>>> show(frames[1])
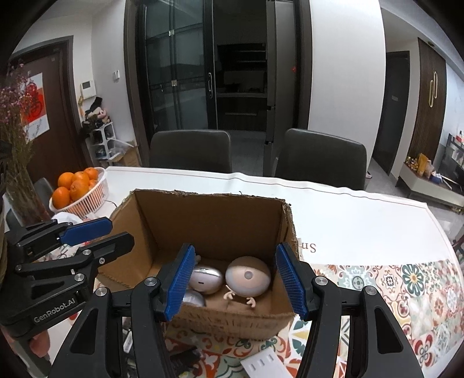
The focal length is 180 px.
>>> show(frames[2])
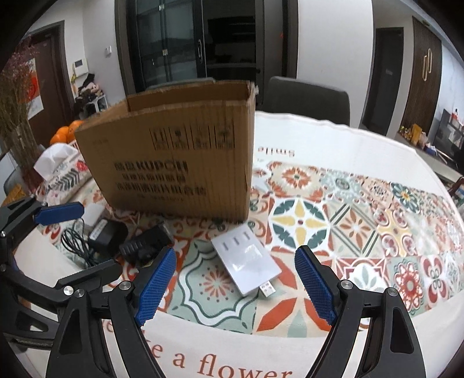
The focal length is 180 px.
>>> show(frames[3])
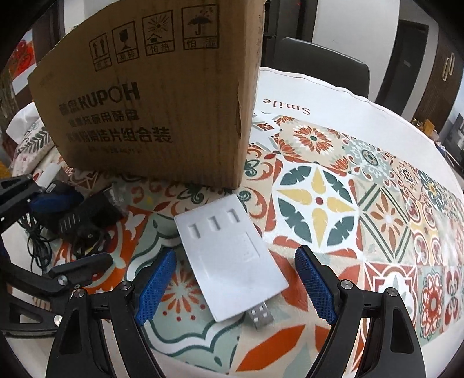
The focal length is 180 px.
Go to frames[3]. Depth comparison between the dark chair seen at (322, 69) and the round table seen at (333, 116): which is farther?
dark chair
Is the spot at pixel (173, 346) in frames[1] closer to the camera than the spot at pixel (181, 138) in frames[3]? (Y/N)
N
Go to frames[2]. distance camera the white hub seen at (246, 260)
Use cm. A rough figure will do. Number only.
18
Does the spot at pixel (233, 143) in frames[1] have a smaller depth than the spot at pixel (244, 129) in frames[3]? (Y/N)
N
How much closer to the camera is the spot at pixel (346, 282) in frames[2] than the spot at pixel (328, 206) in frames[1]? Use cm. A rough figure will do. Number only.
37
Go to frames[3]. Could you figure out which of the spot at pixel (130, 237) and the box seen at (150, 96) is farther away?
spot at pixel (130, 237)
